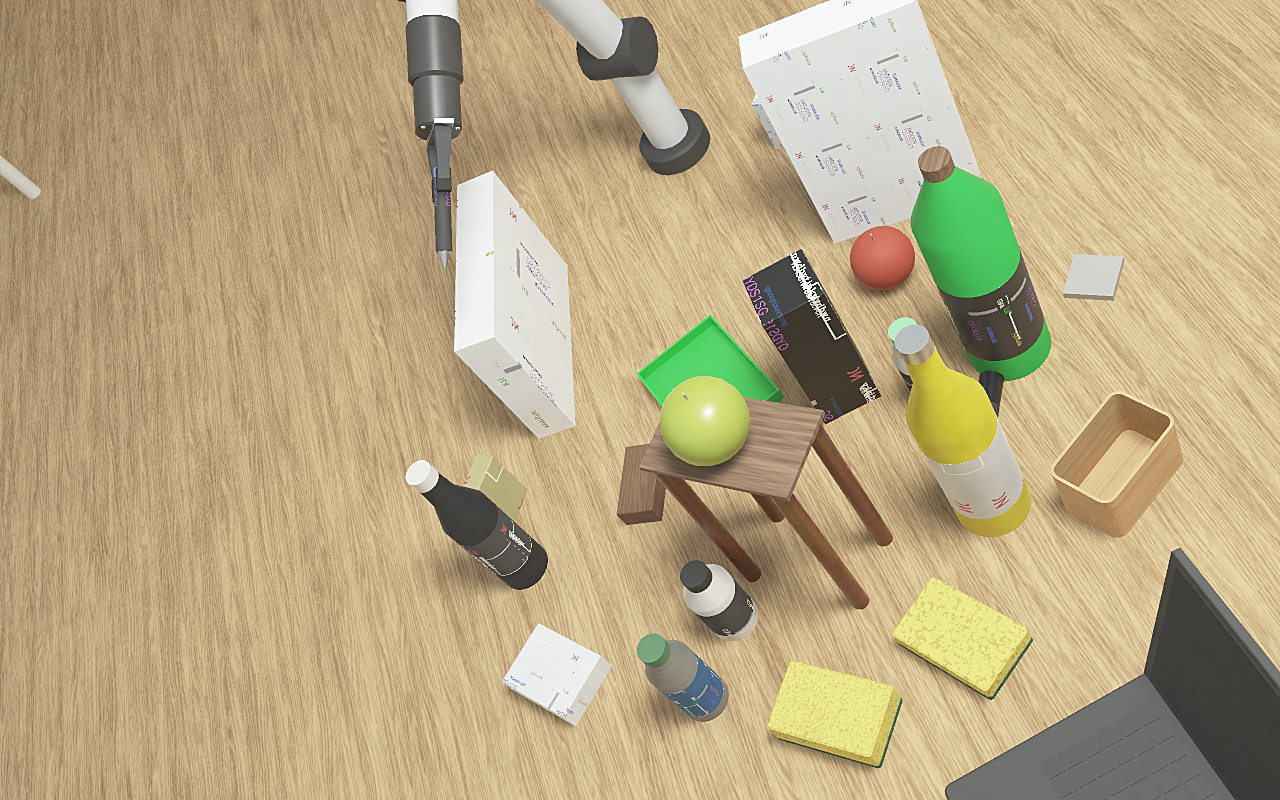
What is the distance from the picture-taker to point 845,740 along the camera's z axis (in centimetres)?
124.6

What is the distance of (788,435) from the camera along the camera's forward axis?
1193mm

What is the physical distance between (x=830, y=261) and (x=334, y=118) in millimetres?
1041

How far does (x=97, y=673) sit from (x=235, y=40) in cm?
131.3

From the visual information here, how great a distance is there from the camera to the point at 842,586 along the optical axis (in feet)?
4.30

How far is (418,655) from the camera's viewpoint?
156.9 centimetres

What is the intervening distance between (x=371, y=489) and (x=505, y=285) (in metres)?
0.36

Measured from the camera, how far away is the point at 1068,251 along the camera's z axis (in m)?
1.47

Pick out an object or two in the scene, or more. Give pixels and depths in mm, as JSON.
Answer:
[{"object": "box", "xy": [811, 336], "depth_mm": 1374}, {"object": "bottle", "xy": [683, 677], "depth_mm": 1287}]

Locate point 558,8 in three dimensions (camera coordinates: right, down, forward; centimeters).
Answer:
(-9.6, -46.2, 157.0)

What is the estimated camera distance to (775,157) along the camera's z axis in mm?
1750

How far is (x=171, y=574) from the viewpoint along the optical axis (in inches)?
72.14

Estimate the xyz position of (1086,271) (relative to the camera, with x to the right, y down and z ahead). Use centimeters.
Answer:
(48.2, -13.9, 143.7)

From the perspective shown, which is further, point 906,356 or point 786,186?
point 786,186

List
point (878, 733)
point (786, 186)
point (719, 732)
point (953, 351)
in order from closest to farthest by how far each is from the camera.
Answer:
point (878, 733) → point (719, 732) → point (953, 351) → point (786, 186)

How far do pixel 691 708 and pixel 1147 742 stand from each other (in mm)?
427

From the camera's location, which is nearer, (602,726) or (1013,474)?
(1013,474)

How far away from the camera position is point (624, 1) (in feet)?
6.82
